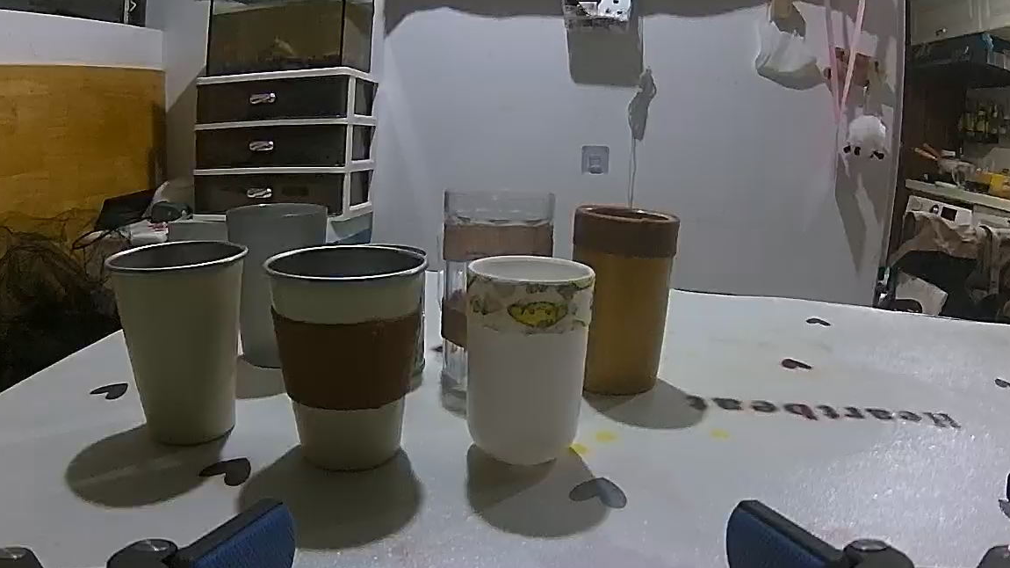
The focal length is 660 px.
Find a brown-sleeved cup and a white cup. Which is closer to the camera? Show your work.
Brown-sleeved cup: pixel (626, 244), depth ≈ 42.0 cm
White cup: pixel (529, 308), depth ≈ 31.4 cm
Compare the depths: 31.4 < 42.0
Closer: white cup
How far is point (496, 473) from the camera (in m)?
0.341
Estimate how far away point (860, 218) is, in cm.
127.2
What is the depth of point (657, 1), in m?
1.187
